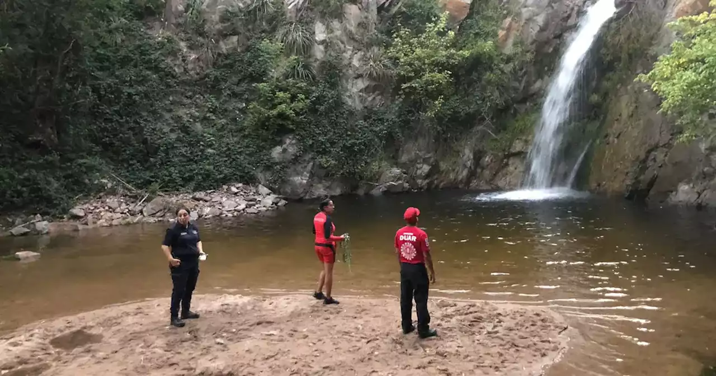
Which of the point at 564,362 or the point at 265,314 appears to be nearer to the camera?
the point at 564,362

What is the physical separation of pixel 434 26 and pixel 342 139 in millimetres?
7473

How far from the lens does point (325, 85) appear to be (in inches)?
926

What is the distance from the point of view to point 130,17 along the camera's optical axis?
22344 mm

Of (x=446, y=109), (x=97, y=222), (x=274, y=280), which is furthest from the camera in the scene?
(x=446, y=109)

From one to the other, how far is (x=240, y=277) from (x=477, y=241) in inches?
225

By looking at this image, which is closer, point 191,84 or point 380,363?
point 380,363

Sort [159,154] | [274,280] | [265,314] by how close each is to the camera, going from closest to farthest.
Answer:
[265,314]
[274,280]
[159,154]

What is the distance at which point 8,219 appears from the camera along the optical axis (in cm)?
1570

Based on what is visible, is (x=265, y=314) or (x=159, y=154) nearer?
(x=265, y=314)

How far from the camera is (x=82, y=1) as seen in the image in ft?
54.7

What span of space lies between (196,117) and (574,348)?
1947 centimetres

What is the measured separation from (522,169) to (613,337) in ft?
62.3

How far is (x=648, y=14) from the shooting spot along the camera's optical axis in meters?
20.7

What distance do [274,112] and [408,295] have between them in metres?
16.9

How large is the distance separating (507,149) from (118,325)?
2106cm

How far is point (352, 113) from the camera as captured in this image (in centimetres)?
2416

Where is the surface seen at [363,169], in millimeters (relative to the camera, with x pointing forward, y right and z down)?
(23750, 248, -848)

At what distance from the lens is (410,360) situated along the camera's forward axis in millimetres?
5543

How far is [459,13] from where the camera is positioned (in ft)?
86.6

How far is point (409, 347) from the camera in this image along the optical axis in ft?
19.2

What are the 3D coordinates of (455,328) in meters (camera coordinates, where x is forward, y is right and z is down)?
(6.39, 1.22, 1.76)

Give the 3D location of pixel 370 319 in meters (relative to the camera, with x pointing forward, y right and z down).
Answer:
(6.83, 0.17, 1.77)
